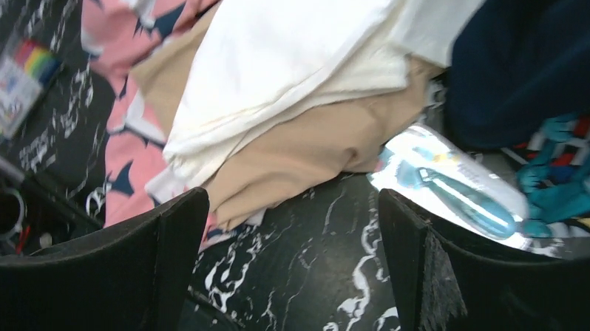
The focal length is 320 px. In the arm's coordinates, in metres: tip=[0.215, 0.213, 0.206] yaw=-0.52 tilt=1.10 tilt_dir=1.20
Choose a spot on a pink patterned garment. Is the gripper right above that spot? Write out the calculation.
Pink patterned garment: pixel (140, 9)
Where the gripper would land: (352, 210)
Offset right in the image ≈ -0.244 m
Offset up in the image ≈ 0.249 m
Image right, in the arm's axes = (cos(yaw), sin(yaw)) = (cos(-0.52), sin(-0.52)) = (0.868, -0.497)
Image up, in the arm's axes = (-sin(yaw), cos(yaw)) = (0.497, 0.868)
Move = offset right × image right + offset up × image up = -0.244 × (0.868, -0.497) + 0.249 × (0.497, 0.868) = (-0.088, 0.337) m
New position = tip + move = (0.215, 0.213) + (-0.088, 0.337) = (0.127, 0.550) m
Distance to move = √((-0.088)² + 0.337²) = 0.348 m
Lined up (within 0.02 m)? 0.348 ≥ 0.02, so no
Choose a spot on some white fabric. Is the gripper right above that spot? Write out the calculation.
White fabric: pixel (293, 22)
Where the gripper would land: (352, 210)
Offset right in the image ≈ -0.040 m
Offset up in the image ≈ 0.178 m
Image right, in the arm's axes = (cos(yaw), sin(yaw)) = (cos(-0.52), sin(-0.52)) = (0.868, -0.497)
Image up, in the arm's axes = (-sin(yaw), cos(yaw)) = (0.497, 0.868)
Move = offset right × image right + offset up × image up = -0.040 × (0.868, -0.497) + 0.178 × (0.497, 0.868) = (0.054, 0.174) m
New position = tip + move = (0.215, 0.213) + (0.054, 0.174) = (0.269, 0.387) m
Distance to move = √(0.054² + 0.174²) = 0.182 m
Lined up (within 0.02 m)? 0.182 ≥ 0.02, so no
